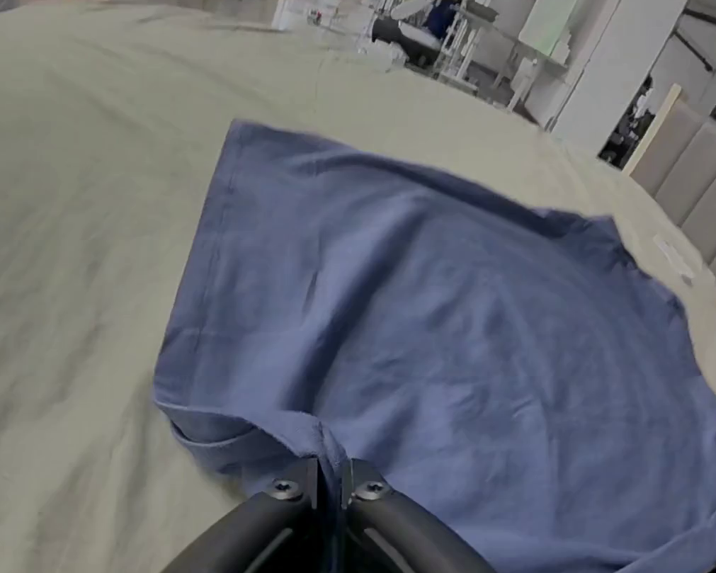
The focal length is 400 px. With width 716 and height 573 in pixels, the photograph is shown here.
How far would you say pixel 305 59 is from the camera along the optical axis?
2.411 feet

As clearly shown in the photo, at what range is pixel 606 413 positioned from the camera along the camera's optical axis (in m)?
0.30

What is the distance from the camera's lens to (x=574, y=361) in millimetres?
331

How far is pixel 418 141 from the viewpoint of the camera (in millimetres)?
582

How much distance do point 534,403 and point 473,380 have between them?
5.5 cm

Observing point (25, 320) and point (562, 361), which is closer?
point (25, 320)

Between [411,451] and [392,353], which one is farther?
[392,353]

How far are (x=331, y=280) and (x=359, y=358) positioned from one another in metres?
0.06

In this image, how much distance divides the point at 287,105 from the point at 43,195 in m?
0.35

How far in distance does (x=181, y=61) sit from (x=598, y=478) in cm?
72.9

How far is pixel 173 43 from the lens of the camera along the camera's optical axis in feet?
1.94

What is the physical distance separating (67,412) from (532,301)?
37.7cm

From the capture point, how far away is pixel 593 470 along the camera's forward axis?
0.25m

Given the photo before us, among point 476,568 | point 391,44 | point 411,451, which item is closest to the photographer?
point 476,568

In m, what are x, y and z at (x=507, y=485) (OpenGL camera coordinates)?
(0.094, -0.122, -0.220)

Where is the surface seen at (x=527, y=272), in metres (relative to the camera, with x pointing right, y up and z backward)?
(0.177, 0.015, -0.400)

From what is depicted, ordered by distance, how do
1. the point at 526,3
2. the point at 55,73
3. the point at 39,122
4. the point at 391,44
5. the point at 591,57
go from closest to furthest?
the point at 39,122 → the point at 55,73 → the point at 591,57 → the point at 391,44 → the point at 526,3

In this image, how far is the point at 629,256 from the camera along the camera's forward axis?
1.684 feet

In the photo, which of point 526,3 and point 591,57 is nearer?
point 591,57

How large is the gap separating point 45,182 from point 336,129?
35.5 cm

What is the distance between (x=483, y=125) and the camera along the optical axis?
2.699ft

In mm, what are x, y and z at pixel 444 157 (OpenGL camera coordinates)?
(130, 191, -574)

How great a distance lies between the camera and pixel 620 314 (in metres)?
0.42
